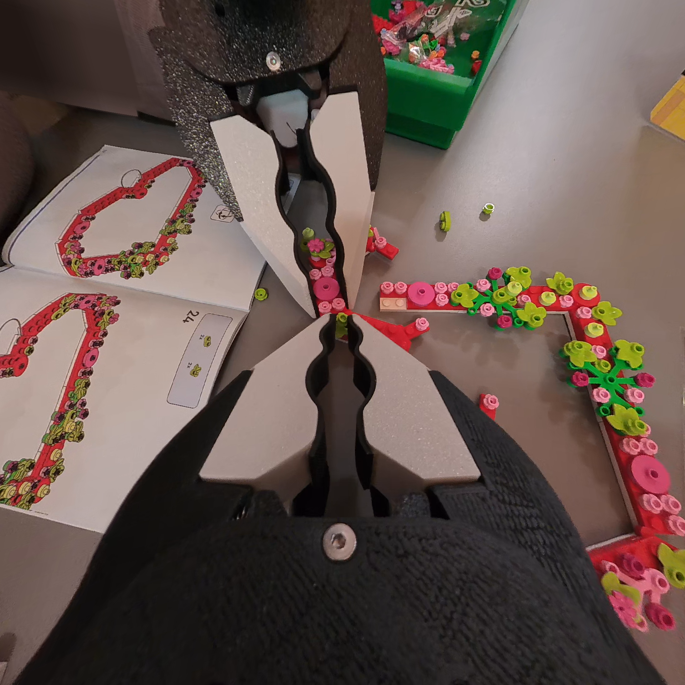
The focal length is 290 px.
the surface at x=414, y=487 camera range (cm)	6.4
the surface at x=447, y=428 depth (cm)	7.6
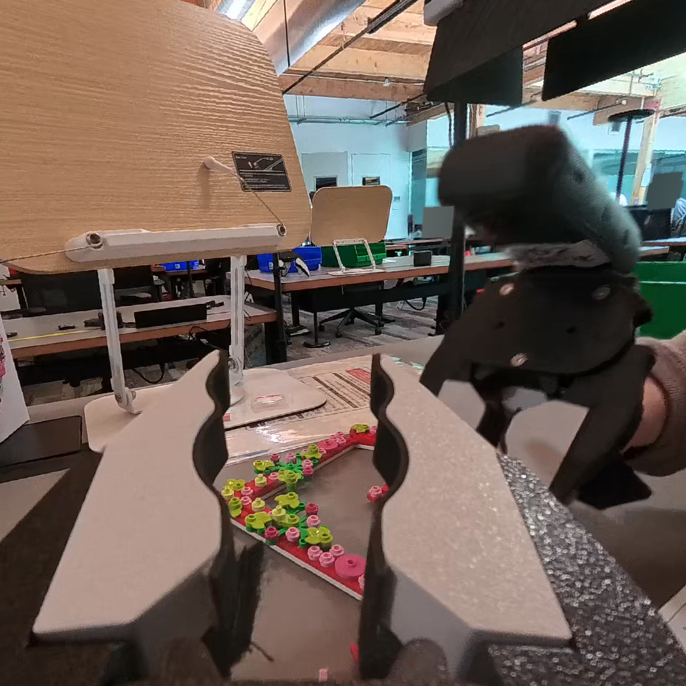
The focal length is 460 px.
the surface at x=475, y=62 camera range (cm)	54.7
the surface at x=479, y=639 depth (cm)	5.9
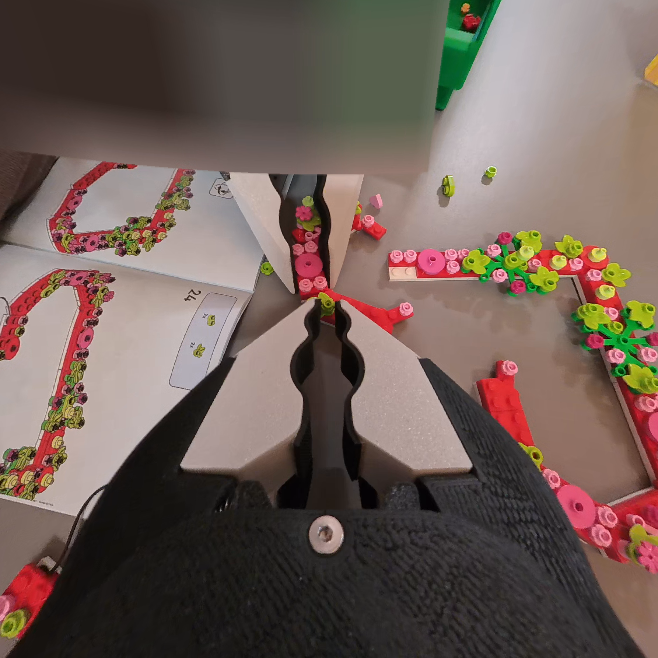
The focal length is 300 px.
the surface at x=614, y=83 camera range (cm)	25.7
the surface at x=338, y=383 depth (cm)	15.5
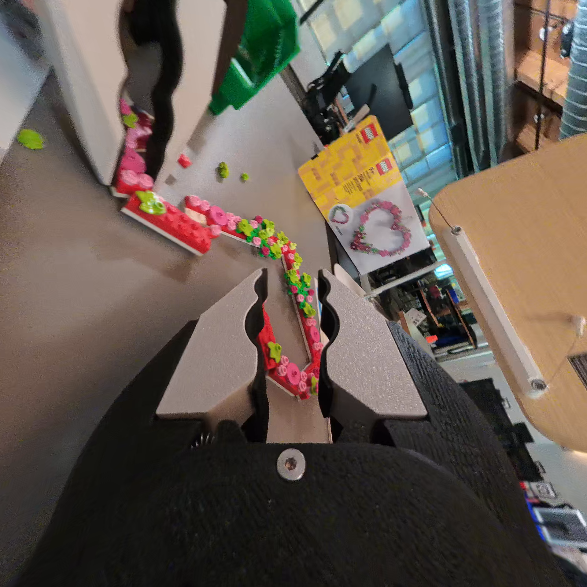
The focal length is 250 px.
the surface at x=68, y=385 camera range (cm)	9.1
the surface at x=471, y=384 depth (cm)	216.6
